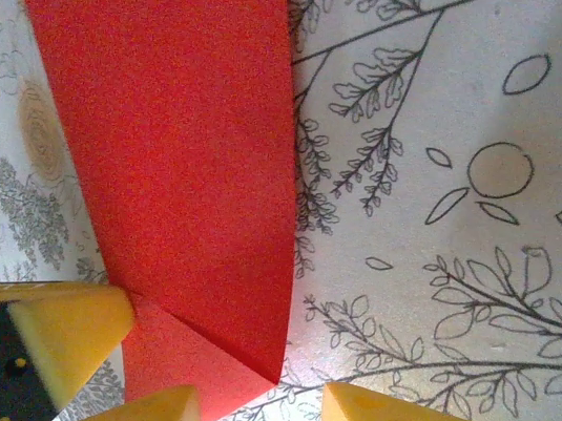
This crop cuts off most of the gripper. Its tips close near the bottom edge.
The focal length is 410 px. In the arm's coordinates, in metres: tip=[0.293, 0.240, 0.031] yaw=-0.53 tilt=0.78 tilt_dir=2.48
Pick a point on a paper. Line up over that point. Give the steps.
Paper: pixel (181, 153)
Spot straight below the gripper: (308, 368)
Offset right in the image ≈ -0.039 m
Offset up in the image ≈ 0.051 m
Image right, in the arm's axes = (cos(yaw), sin(yaw)) = (cos(-0.53), sin(-0.53)) = (0.863, -0.506)
Image up, in the arm's axes = (-sin(yaw), cos(yaw)) = (0.506, 0.863)
Move = offset right × image right + offset up × image up = -0.039 × (0.863, -0.506) + 0.051 × (0.506, 0.863) = (-0.008, 0.064) m
Target = tip + move = (0.293, 0.240) + (-0.008, 0.064) = (0.285, 0.304) m
Length of the move = √((-0.008)² + 0.064²) = 0.064 m
Lined up already (within 0.02 m)? 0.064 ≥ 0.02, so no
